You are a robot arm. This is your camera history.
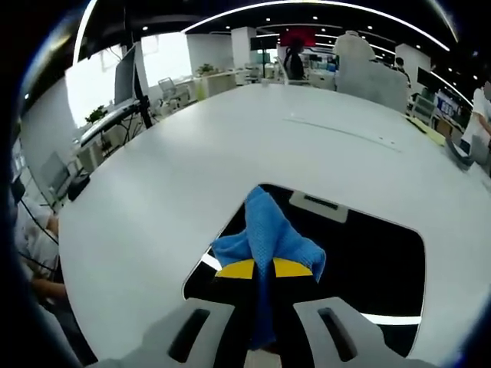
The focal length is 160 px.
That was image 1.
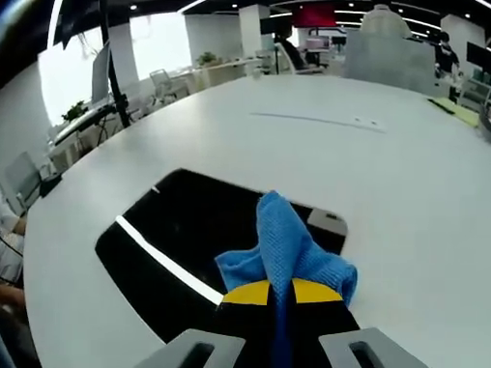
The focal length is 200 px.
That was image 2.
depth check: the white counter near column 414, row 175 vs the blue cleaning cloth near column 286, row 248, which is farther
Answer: the white counter
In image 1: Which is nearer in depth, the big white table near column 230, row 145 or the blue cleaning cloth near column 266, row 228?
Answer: the blue cleaning cloth
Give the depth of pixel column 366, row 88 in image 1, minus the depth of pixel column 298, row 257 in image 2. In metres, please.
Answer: 0.527 meters
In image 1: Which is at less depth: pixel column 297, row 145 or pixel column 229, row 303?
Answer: pixel column 229, row 303
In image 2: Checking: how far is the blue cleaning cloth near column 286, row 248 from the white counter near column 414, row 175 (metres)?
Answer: around 0.202 meters
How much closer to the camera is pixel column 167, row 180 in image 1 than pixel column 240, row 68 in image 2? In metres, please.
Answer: 3.597 meters
